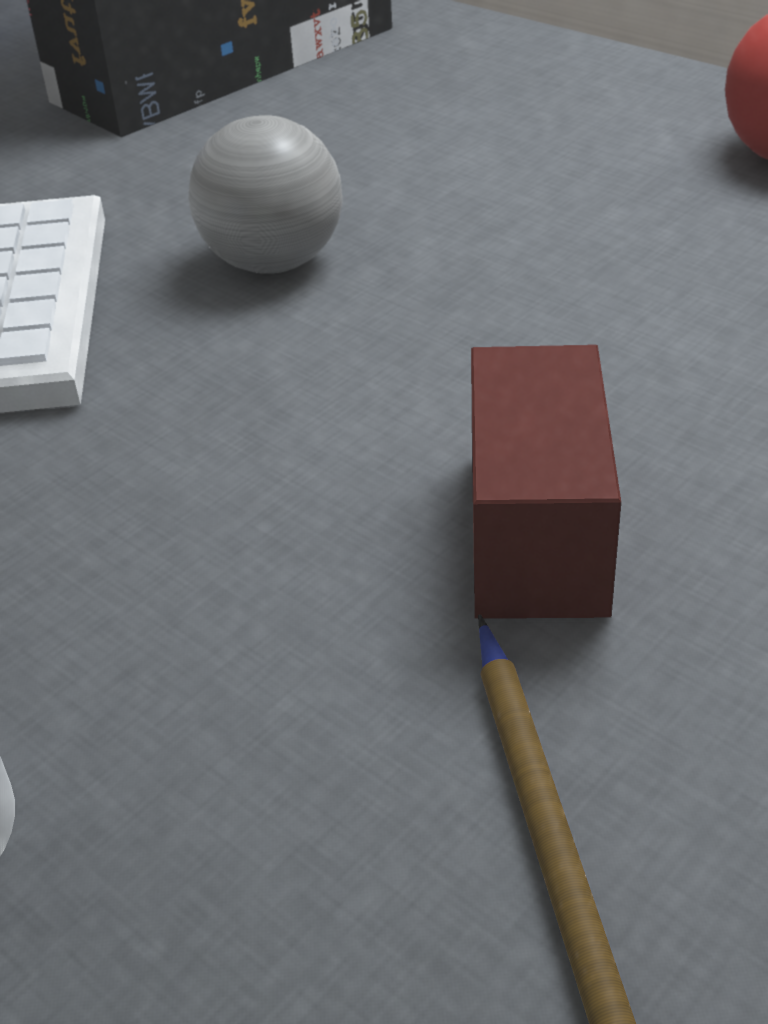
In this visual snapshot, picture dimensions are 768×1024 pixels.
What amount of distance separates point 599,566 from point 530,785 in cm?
6.5

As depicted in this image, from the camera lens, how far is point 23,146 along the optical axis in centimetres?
59.5

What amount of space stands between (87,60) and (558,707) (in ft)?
1.31

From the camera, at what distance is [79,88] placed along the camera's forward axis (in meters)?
0.60

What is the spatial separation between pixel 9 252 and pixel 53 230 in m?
0.02

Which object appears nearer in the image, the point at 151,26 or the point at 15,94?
the point at 151,26

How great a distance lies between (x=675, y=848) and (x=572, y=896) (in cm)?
3.2

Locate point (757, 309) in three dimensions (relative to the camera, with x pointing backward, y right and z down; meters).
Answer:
(-0.460, 0.131, -0.071)

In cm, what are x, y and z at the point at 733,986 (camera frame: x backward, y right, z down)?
(-26.8, 7.1, 9.7)

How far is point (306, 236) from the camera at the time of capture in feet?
1.54

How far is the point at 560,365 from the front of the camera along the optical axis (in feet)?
1.21

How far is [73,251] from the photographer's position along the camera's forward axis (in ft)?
1.60

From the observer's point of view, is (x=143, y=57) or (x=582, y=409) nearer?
(x=582, y=409)

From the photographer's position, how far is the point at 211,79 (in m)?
0.62

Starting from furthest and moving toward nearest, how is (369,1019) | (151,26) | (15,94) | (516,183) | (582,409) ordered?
1. (15,94)
2. (151,26)
3. (516,183)
4. (582,409)
5. (369,1019)

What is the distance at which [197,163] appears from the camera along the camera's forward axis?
0.47 metres

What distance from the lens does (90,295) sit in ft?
1.56
